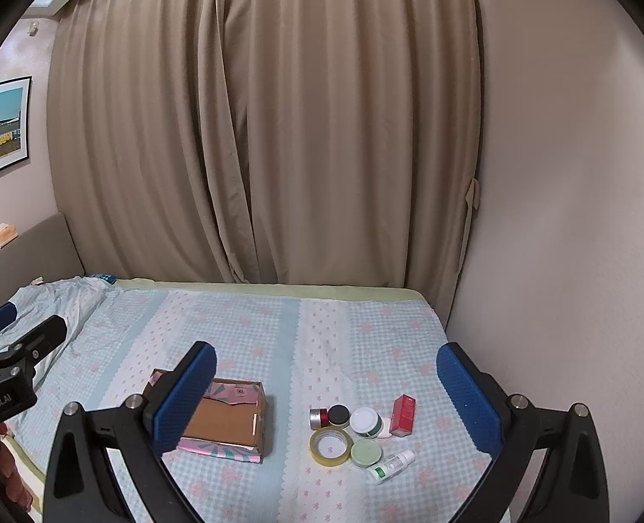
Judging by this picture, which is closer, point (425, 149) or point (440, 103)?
point (440, 103)

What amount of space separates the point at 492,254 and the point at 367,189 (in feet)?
1.70

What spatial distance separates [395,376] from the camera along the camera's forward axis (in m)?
0.67

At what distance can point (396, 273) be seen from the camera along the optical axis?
3.544 ft

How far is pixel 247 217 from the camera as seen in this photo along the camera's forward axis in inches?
40.91

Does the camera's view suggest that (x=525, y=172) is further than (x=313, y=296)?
No

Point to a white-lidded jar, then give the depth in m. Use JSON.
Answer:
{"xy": [365, 421], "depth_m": 0.518}

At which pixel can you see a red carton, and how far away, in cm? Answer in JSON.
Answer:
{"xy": [403, 415], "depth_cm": 52.4}

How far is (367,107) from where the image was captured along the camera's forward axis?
2.503ft

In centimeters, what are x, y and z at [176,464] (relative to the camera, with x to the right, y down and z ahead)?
(-35.0, 48.1, 40.6)

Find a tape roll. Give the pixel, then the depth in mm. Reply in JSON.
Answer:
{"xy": [330, 445], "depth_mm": 500}

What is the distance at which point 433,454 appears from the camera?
1.465 ft

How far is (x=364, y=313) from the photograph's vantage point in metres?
0.90

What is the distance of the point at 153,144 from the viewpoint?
798 mm

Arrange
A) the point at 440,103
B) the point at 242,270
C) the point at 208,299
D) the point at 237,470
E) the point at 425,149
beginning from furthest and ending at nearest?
1. the point at 242,270
2. the point at 208,299
3. the point at 425,149
4. the point at 440,103
5. the point at 237,470

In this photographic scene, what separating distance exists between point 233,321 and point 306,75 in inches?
34.74

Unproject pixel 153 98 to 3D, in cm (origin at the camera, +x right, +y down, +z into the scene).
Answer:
(-64.0, -62.4, 69.2)

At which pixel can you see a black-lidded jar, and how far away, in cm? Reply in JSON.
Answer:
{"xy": [339, 415], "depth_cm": 53.7}

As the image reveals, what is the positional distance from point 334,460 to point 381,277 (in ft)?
2.53

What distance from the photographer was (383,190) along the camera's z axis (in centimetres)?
92.6

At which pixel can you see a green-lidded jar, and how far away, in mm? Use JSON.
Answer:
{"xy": [367, 453], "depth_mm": 455}

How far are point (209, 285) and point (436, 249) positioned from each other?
38.80 inches

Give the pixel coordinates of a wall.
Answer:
(559, 235)
